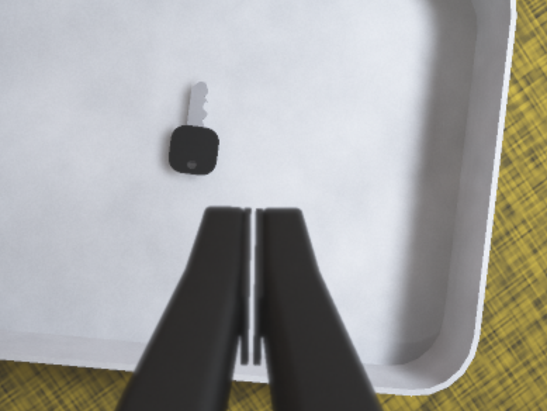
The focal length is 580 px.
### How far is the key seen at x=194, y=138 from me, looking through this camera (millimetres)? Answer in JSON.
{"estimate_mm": 251}

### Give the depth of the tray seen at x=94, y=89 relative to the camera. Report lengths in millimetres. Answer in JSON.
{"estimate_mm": 247}

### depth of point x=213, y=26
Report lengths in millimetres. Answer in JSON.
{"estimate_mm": 252}

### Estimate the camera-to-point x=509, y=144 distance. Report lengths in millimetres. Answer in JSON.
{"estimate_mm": 279}

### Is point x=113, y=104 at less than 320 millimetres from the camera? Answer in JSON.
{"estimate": true}

